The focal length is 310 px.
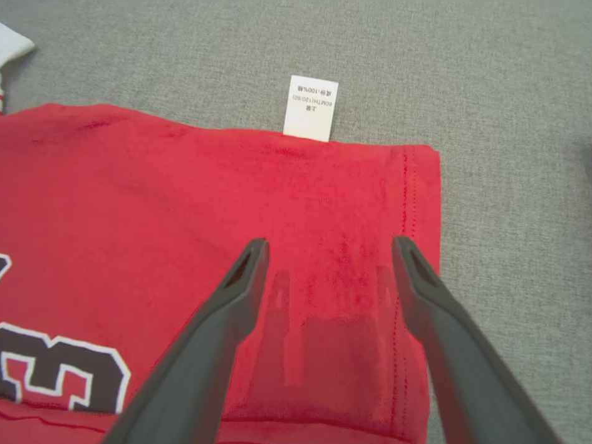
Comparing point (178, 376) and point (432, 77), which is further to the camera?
point (432, 77)

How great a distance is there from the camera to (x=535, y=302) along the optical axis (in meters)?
0.152

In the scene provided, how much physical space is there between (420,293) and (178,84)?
18.8cm

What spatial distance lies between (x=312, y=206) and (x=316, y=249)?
0.022 metres

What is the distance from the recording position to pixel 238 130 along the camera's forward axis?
17.6 centimetres

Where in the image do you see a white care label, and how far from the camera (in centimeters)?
[311,108], 16.6 centimeters

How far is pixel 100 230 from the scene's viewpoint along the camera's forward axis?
6.58 inches

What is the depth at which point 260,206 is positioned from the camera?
0.162m

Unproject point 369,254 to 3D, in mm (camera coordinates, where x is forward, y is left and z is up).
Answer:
(146, -35, -16)

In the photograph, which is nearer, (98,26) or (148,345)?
(148,345)

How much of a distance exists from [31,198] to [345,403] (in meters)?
0.195

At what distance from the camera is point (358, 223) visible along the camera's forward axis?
15.2 cm

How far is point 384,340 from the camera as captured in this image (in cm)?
13.7

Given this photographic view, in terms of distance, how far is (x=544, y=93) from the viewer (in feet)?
0.617

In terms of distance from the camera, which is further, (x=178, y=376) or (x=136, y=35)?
(x=136, y=35)

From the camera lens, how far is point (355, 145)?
0.172 m

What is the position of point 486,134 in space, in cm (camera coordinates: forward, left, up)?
(17.9, -11.6, 5.3)

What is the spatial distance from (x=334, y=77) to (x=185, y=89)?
93 mm
